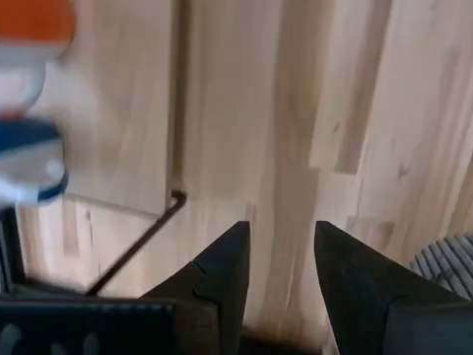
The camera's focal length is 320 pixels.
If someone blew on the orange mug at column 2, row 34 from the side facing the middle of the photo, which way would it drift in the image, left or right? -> Left
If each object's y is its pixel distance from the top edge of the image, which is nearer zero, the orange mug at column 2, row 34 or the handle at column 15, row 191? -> The orange mug
